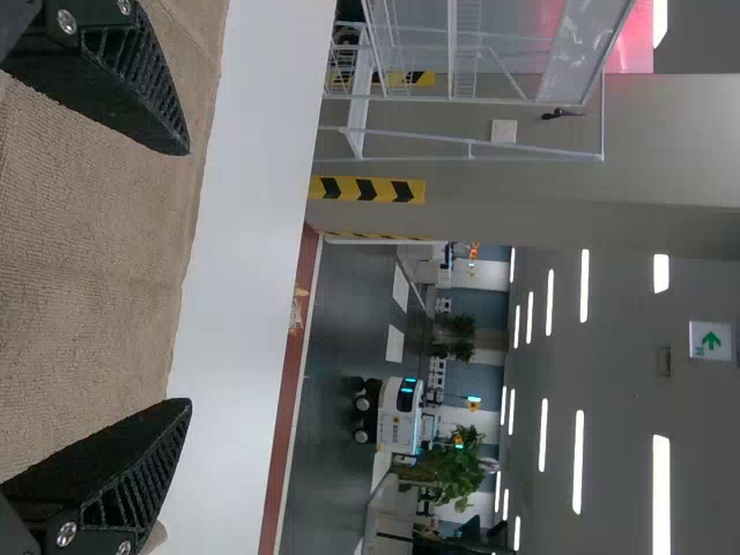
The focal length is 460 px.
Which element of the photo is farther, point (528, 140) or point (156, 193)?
point (528, 140)

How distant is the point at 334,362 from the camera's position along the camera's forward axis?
3.955m

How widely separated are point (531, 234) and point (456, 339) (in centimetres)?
900.3

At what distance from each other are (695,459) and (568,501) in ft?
11.543

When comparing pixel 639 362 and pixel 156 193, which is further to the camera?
pixel 639 362

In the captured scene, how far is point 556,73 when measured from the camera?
5.422 feet

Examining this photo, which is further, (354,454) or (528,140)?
(354,454)

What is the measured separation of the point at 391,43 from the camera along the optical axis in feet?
6.582

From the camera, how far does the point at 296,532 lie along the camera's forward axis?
326.0 cm

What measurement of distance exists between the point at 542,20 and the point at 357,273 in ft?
9.115

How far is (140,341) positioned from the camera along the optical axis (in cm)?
31.6

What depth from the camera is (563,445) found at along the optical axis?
6644 mm

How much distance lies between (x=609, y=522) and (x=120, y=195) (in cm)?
564.4

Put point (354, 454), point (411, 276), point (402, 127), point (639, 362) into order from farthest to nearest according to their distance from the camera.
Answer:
point (411, 276) → point (354, 454) → point (639, 362) → point (402, 127)

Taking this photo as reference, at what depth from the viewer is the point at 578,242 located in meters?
2.714

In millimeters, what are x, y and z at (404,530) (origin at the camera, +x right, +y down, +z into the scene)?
(423, 3766, 6652)

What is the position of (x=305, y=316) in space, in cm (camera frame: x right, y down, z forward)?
(-47.1, 28.2, 310.2)

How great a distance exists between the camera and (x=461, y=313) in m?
11.452

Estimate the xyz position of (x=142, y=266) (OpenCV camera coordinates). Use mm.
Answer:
(-160, -6, 312)

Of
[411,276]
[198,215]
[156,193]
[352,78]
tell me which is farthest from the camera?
[411,276]

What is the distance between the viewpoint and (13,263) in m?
0.222

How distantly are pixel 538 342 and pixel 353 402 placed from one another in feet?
18.519

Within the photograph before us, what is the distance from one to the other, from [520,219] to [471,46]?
35.47 inches
